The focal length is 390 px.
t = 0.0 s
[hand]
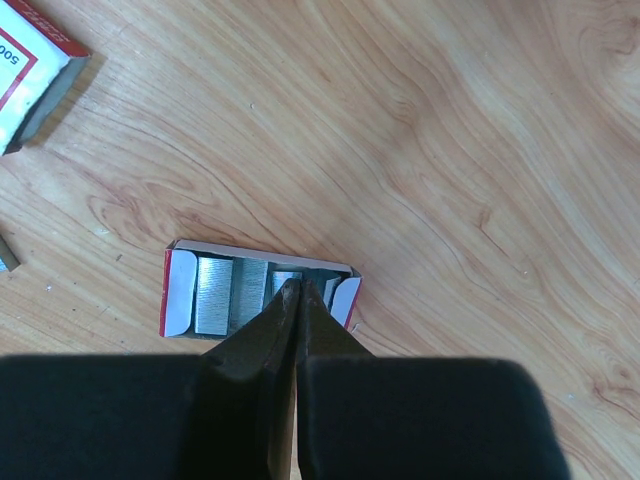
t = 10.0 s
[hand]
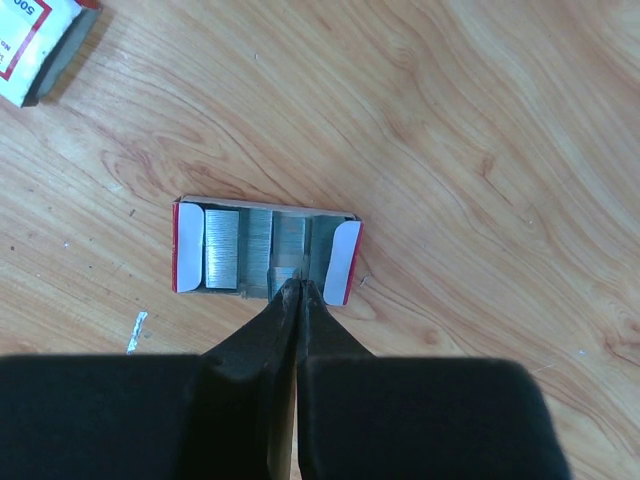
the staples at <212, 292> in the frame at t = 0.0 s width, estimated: 0.012 metres.
